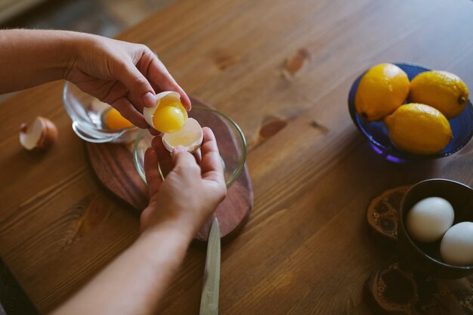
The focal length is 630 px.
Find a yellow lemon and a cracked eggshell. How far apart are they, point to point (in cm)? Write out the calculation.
Yellow lemon: pixel (418, 129), depth ≈ 69.9 cm
Cracked eggshell: pixel (185, 137), depth ≈ 71.8 cm
Offset across the image ≈ 26.2 cm
Depth offset = 71.8 - 69.9 = 1.9 cm
Straight-line distance = sqrt(offset across the image^2 + depth offset^2) = sqrt(26.2^2 + 1.9^2) = 26.3 cm
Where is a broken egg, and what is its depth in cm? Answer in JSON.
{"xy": [166, 112], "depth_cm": 69.9}
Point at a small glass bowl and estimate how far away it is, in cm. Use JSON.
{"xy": [224, 142], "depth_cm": 77.5}
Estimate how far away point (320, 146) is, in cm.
78.8
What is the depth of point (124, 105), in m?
0.760
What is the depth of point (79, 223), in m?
0.744
